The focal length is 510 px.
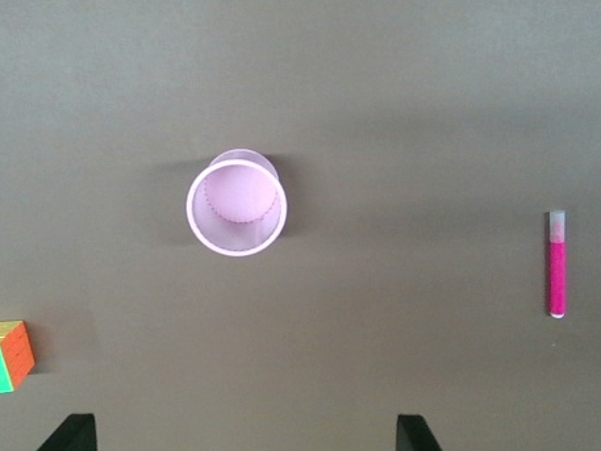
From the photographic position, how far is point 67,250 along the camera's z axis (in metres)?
0.556

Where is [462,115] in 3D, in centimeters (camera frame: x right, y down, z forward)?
(17.0, -11.5, 55.0)

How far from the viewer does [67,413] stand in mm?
611

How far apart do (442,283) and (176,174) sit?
32.7cm

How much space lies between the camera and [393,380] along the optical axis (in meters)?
0.630

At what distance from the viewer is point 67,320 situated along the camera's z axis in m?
0.578

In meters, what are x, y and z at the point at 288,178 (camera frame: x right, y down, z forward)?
(-0.013, -0.050, 0.554)

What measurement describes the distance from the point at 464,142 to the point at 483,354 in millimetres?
262

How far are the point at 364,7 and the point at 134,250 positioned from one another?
350 mm

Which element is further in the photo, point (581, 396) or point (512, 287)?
point (581, 396)

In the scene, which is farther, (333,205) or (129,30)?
(333,205)

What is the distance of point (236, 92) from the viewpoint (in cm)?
52.6

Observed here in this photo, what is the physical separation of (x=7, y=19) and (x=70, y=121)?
0.109 m

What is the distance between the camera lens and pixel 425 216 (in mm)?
576

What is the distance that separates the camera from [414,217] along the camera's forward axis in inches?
22.68

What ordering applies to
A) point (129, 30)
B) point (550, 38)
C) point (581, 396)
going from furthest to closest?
point (581, 396) > point (550, 38) > point (129, 30)

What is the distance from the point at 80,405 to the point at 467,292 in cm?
49.2

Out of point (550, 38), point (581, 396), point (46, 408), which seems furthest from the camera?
point (581, 396)

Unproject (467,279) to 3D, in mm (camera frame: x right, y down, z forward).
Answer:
(195, 64, 601)

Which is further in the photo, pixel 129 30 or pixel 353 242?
pixel 353 242

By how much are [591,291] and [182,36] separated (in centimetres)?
54.6

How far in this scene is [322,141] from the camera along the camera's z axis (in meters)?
0.546

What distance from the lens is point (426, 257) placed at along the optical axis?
1.933 ft
